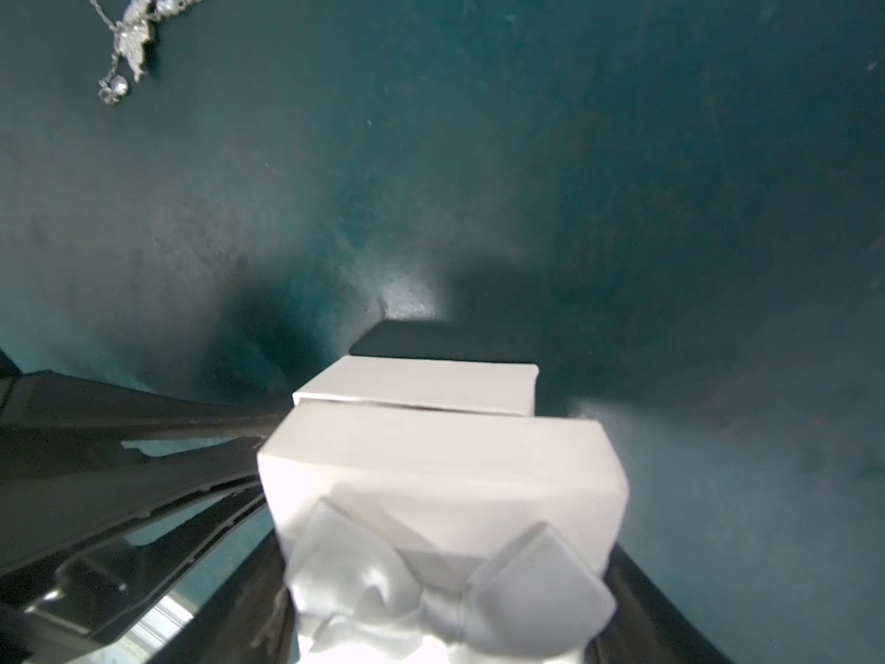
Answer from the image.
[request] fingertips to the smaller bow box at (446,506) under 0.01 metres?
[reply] No.
